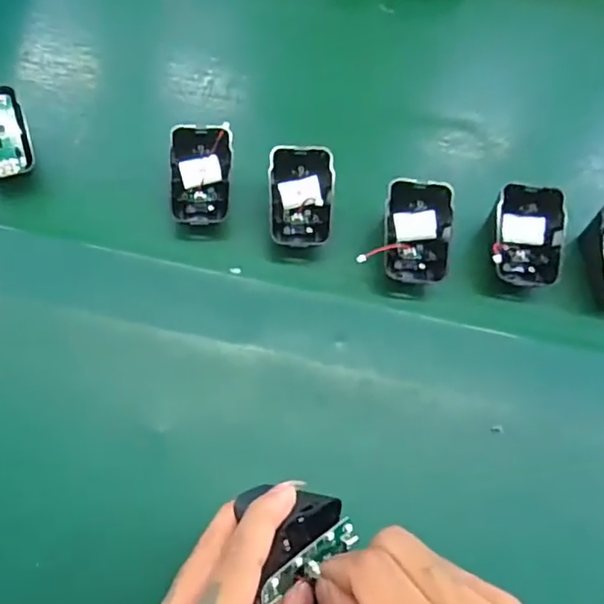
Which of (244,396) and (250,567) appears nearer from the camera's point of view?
(250,567)

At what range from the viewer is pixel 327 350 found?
0.37 metres

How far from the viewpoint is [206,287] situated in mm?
370

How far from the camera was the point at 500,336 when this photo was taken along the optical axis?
0.39 m

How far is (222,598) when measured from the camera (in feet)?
0.69

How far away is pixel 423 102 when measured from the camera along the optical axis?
751 millimetres

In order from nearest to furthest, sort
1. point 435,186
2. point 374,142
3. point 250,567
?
point 250,567
point 435,186
point 374,142

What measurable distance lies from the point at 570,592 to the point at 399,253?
0.742ft

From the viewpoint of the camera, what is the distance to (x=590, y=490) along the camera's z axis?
369 mm

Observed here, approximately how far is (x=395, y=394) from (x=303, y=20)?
0.54 metres

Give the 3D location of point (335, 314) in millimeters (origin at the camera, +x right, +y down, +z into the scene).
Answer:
(20, 8, 379)

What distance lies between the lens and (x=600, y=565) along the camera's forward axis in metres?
0.35

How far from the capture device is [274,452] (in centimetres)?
35.8

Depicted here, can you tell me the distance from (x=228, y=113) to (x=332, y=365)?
0.52m

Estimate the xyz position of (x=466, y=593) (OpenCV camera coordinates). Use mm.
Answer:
(61, 111, 224)

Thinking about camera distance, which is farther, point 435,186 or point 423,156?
point 423,156

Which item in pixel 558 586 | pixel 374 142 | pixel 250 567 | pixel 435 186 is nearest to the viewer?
pixel 250 567

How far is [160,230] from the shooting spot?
1.387 feet

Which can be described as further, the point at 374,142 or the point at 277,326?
the point at 374,142

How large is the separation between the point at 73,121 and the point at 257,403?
271 mm

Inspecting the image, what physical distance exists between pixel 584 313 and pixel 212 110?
547 mm

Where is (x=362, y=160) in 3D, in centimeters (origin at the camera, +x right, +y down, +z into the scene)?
(7.8, -19.2, 78.9)

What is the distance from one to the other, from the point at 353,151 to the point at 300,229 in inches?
16.38
